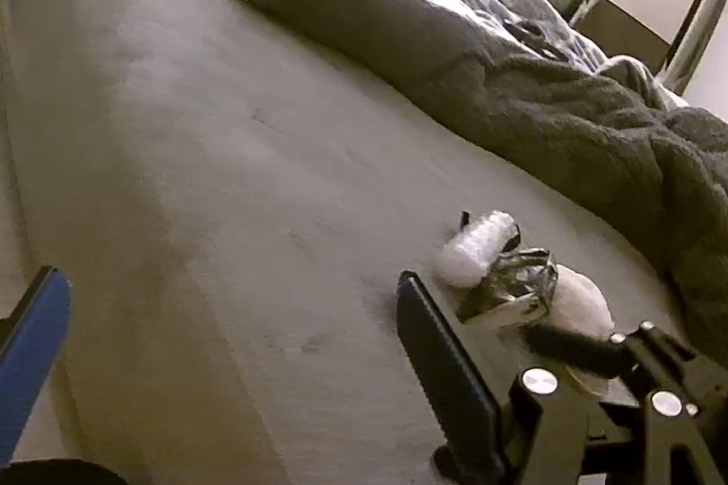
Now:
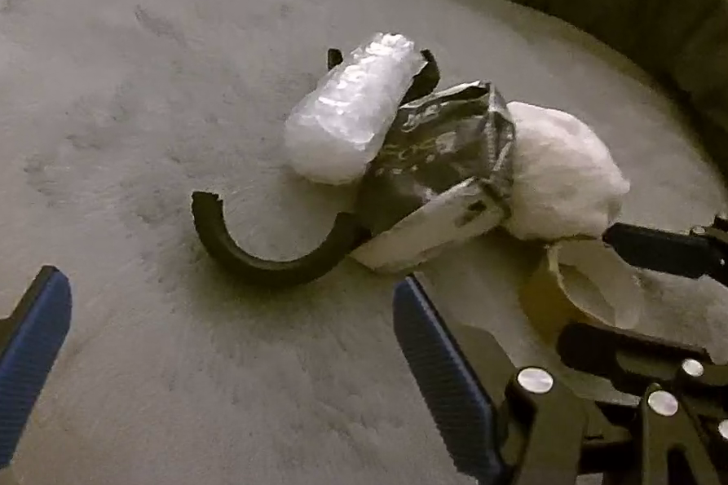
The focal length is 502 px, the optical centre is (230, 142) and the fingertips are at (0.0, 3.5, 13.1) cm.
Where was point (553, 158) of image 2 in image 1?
[574, 297]
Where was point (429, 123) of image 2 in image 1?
[512, 265]
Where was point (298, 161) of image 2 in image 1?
[443, 270]
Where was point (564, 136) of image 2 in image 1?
[583, 289]
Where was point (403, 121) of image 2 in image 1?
[498, 262]
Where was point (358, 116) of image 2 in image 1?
[482, 254]
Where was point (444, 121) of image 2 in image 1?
[522, 265]
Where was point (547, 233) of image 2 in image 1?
[562, 330]
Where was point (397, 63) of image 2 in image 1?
[504, 229]
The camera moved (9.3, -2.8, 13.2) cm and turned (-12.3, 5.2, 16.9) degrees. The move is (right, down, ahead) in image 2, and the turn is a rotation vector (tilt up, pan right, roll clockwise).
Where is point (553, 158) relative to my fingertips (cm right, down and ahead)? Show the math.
In image 1: (574, 297)
Lens distortion: too large to triangulate
Estimated depth ≈ 15.2 cm
Right of the camera ≈ 11.5 cm
Down from the camera ≈ 0.6 cm
Offset = (right, down, depth) − fingertips = (11.5, 0.6, 15.2) − (0.0, 3.5, 13.1) = (11.5, -2.9, 2.1) cm
Is that point where the fingertips would close? no
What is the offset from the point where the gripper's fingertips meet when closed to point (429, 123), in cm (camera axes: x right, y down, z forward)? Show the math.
In image 1: (512, 265)
Lens distortion: too large to triangulate
Estimated depth ≈ 16.2 cm
Right of the camera ≈ 6.8 cm
Down from the camera ≈ -0.7 cm
Offset = (right, down, depth) − fingertips = (6.8, -0.7, 16.2) − (0.0, 3.5, 13.1) = (6.8, -4.2, 3.1) cm
Is that point where the fingertips would close? no
